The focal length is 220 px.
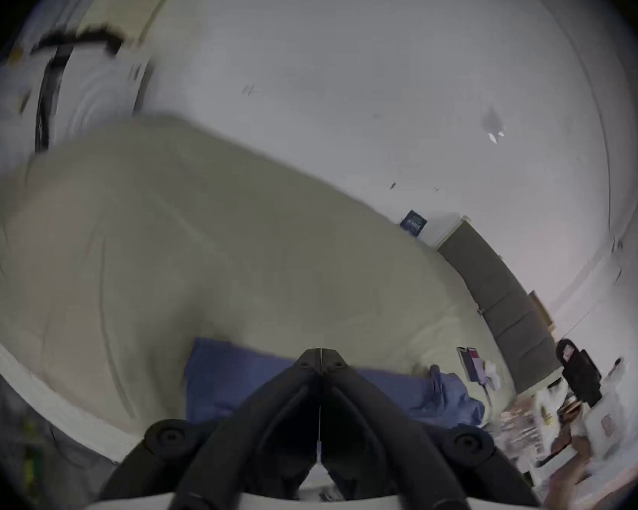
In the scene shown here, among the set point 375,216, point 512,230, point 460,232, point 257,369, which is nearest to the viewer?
point 257,369

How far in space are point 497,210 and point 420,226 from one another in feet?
2.44

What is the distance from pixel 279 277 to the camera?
0.42m

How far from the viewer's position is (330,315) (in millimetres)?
420

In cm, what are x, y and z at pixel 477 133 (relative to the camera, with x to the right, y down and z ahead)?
(99.7, -78.5, 98.2)

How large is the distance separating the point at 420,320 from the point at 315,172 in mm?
928

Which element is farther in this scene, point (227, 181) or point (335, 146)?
point (335, 146)

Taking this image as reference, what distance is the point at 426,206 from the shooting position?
131.2cm

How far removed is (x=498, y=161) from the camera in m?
1.08

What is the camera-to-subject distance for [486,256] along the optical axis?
1038 mm

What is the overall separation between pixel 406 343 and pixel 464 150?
4.167 feet

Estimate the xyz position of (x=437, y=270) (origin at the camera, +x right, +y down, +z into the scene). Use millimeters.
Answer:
(640, 79, 1051)

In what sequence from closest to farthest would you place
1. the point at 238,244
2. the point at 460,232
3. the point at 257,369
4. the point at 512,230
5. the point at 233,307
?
the point at 257,369 → the point at 233,307 → the point at 238,244 → the point at 460,232 → the point at 512,230

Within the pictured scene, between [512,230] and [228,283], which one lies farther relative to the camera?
[512,230]

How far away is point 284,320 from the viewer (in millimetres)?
354

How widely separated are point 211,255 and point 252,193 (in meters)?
0.30

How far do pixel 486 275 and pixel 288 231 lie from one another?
3.747ft

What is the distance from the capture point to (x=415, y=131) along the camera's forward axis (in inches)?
39.99

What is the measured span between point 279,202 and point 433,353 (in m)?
0.65

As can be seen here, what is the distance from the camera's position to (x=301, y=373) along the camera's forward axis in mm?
84

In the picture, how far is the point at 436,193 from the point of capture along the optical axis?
4.120 feet

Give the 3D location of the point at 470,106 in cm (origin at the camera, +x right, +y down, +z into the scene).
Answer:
(89.7, -90.5, 88.2)

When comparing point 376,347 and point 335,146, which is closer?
point 376,347
